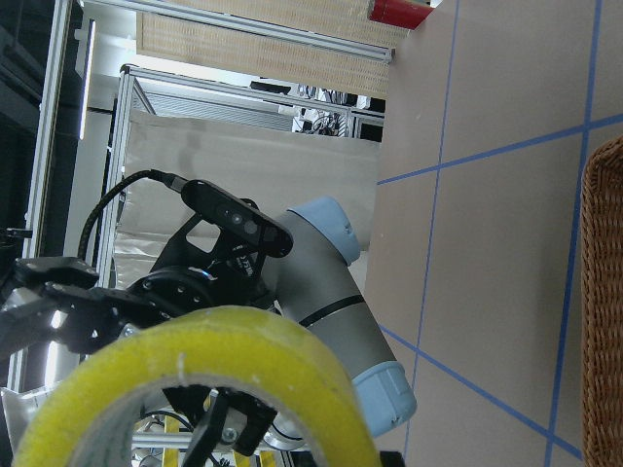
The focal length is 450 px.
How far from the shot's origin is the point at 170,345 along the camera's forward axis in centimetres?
13.3

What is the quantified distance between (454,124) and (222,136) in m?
1.16

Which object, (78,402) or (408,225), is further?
(408,225)

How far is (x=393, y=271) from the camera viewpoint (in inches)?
46.01

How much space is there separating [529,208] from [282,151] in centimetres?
135.7

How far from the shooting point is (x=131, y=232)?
5.855 ft

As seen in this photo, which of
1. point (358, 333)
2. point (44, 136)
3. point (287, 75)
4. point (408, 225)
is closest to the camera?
point (358, 333)

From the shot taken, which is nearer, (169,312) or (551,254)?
(169,312)

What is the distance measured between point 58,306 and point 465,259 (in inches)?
28.16

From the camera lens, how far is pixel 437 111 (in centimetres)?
101.9

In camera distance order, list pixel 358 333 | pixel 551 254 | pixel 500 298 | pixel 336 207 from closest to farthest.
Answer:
pixel 358 333 < pixel 336 207 < pixel 551 254 < pixel 500 298

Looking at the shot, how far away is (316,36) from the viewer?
130.1 centimetres

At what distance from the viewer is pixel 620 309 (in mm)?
456

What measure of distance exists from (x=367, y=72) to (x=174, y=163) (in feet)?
2.88

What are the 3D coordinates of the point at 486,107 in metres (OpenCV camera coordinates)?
(0.319, -0.227, 0.819)

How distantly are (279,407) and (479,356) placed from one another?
2.351 ft

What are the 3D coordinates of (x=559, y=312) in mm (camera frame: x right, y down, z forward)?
(327, 107, 592)

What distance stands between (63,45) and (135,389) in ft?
4.65

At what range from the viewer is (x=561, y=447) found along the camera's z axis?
56.5 centimetres

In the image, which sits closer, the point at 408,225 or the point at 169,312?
the point at 169,312

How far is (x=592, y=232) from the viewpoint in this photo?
0.47 metres

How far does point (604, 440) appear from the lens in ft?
1.44

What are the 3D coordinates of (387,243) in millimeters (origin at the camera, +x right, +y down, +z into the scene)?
(209, 32, 1230)
